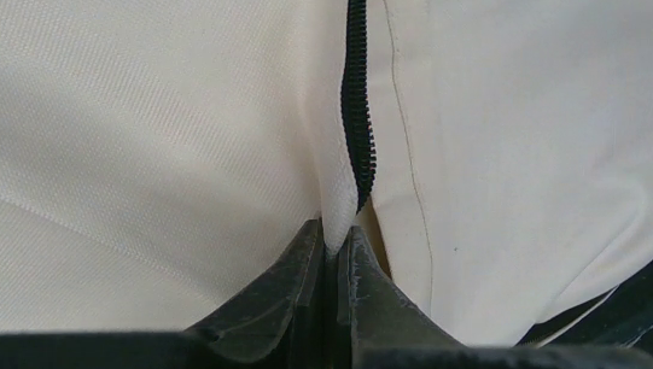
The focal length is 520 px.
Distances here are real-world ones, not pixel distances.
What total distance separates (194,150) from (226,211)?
26 millimetres

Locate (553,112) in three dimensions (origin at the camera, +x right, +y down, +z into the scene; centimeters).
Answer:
(11.0, -3.5, 24.4)

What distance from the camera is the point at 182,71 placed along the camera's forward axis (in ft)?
0.599

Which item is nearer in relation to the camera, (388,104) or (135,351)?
(135,351)

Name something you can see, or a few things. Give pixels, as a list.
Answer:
- black zipper [356,97]

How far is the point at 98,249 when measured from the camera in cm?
19.6

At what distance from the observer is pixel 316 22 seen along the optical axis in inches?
7.27

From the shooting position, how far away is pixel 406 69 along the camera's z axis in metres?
0.211

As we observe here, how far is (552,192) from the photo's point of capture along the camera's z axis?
0.253 m

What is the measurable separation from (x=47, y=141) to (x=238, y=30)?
7.3 cm

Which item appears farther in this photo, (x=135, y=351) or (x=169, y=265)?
(x=169, y=265)

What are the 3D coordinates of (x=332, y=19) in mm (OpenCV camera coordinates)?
(2, -59, 182)

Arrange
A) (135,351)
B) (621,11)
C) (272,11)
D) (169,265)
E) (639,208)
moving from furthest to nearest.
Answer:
(639,208) → (621,11) → (169,265) → (272,11) → (135,351)

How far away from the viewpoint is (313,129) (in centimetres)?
18.8

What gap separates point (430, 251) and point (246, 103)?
4.10 inches

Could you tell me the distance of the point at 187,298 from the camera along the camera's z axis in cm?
20.8

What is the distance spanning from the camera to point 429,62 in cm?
21.5
